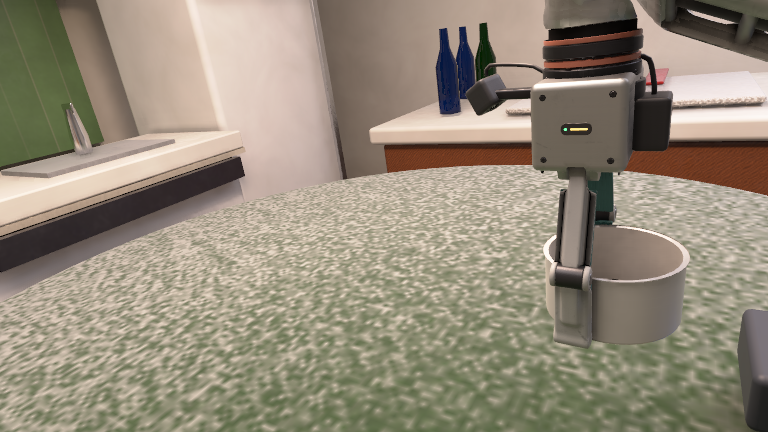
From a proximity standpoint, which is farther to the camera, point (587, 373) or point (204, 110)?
point (204, 110)

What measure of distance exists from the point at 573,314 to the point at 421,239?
2.133ft

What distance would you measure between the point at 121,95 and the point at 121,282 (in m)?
1.99

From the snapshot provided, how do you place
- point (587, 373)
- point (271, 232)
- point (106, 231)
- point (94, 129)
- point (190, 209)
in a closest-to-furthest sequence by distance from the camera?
point (587, 373)
point (271, 232)
point (106, 231)
point (190, 209)
point (94, 129)

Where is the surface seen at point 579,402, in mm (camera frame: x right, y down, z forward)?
(214, 204, 510)

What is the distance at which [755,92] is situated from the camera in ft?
5.07

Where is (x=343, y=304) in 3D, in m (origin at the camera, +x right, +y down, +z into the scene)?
(-0.067, 0.147, 0.775)

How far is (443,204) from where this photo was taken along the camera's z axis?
45.84 inches

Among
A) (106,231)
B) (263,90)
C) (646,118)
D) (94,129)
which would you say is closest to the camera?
(646,118)

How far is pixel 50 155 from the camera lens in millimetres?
2303

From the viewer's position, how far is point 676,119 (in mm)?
1510

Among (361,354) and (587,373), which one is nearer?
(587,373)

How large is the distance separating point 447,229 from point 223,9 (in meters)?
1.49

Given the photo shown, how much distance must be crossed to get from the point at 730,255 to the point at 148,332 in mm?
960

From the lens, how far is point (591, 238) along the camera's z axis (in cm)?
32.0

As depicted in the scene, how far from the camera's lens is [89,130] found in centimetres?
236.2

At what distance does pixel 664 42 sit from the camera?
7.887 ft

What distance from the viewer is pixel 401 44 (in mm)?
3166

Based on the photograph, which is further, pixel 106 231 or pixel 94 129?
pixel 94 129

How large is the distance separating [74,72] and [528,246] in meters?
2.40

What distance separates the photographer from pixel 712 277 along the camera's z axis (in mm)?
700

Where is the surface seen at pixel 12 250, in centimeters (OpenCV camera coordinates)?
(-97.1, 9.0, 121.9)

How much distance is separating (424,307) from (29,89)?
2.31 metres
